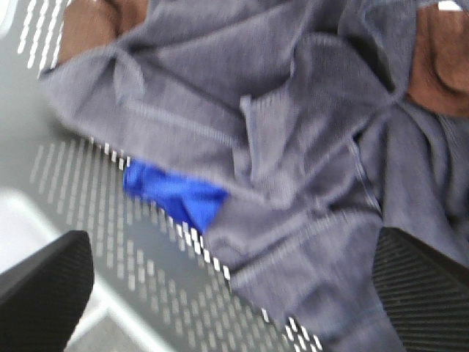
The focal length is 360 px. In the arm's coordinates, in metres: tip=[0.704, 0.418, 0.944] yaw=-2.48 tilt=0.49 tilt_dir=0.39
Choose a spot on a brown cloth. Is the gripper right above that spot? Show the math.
Brown cloth: pixel (442, 67)
Where the gripper would land: (331, 159)
Error right in the image ≈ 0.058 m
Error up in the image ≈ 0.064 m
Image right, in the arm's axes = (cos(yaw), sin(yaw)) = (cos(-2.48), sin(-2.48)) = (-0.789, -0.614)
Image up, in the arm's axes = (-sin(yaw), cos(yaw)) = (0.614, -0.789)
Move = error right × image right + error up × image up = 0.058 × (-0.789, -0.614) + 0.064 × (0.614, -0.789) = (-0.006, -0.086) m
Goal = tip + move = (0.704, 0.418) + (-0.006, -0.086) = (0.698, 0.332) m
Length of the move = √((-0.006)² + (-0.086)²) = 0.086 m
Lined up (within 0.02 m)? 0.086 ≥ 0.02, so no
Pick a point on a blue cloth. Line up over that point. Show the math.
Blue cloth: pixel (175, 194)
Where the gripper would land: (331, 159)
Error right in the image ≈ -0.118 m
Error up in the image ≈ -0.039 m
Image right, in the arm's axes = (cos(yaw), sin(yaw)) = (cos(-2.48), sin(-2.48)) = (-0.789, -0.614)
Image up, in the arm's axes = (-sin(yaw), cos(yaw)) = (0.614, -0.789)
Move = error right × image right + error up × image up = -0.118 × (-0.789, -0.614) + (-0.039) × (0.614, -0.789) = (0.069, 0.103) m
Goal = tip + move = (0.704, 0.418) + (0.069, 0.103) = (0.773, 0.521) m
Length of the move = √(0.069² + 0.103²) = 0.124 m
Lined up before moving (within 0.02 m)? 0.124 ≥ 0.02, so no
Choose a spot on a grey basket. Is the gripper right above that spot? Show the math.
Grey basket: pixel (73, 191)
Where the gripper would land: (331, 159)
Error right in the image ≈ -0.173 m
Error up in the image ≈ -0.030 m
Image right, in the arm's axes = (cos(yaw), sin(yaw)) = (cos(-2.48), sin(-2.48)) = (-0.789, -0.614)
Image up, in the arm's axes = (-sin(yaw), cos(yaw)) = (0.614, -0.789)
Move = error right × image right + error up × image up = -0.173 × (-0.789, -0.614) + (-0.030) × (0.614, -0.789) = (0.118, 0.130) m
Goal = tip + move = (0.704, 0.418) + (0.118, 0.130) = (0.822, 0.548) m
Length of the move = √(0.118² + 0.130²) = 0.176 m
Lined up (within 0.02 m)? 0.176 ≥ 0.02, so no
